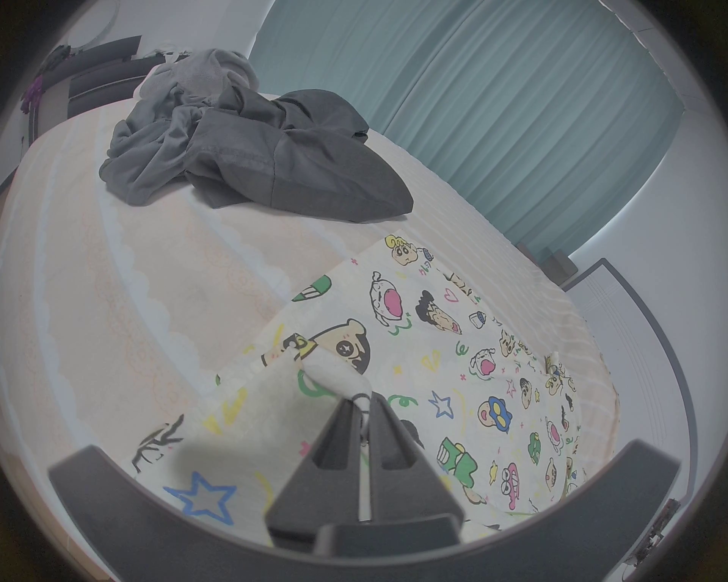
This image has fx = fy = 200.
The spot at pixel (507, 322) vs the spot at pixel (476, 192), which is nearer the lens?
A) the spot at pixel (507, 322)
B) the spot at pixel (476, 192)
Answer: A
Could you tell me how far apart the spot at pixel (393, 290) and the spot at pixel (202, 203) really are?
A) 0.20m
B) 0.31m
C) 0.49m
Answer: A
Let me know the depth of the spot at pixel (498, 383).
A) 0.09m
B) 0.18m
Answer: B
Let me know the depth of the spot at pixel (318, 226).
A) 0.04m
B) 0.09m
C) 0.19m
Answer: C
